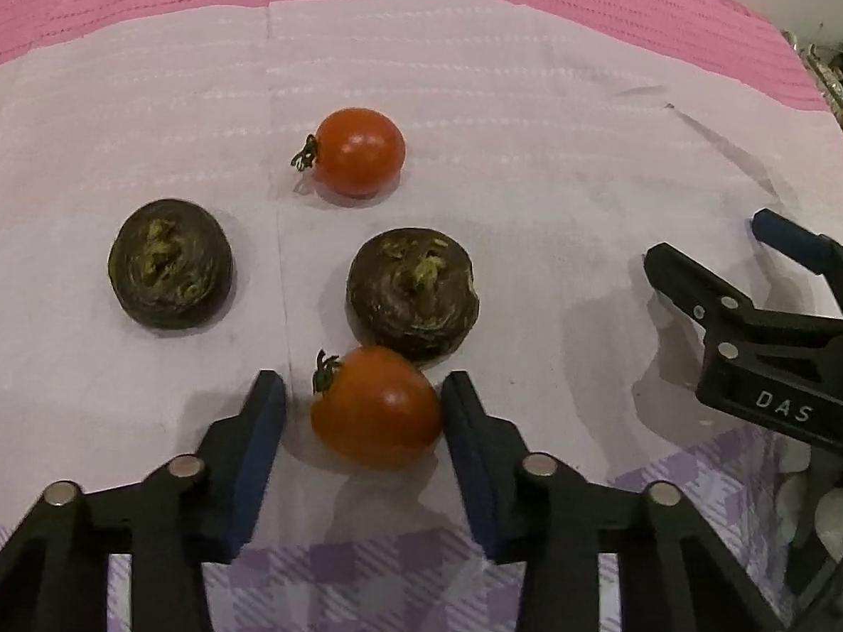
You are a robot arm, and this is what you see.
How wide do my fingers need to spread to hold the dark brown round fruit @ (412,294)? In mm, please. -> 37
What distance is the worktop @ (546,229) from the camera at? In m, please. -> 0.158
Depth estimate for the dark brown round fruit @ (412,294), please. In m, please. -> 0.120
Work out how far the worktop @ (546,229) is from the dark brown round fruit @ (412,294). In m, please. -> 0.072
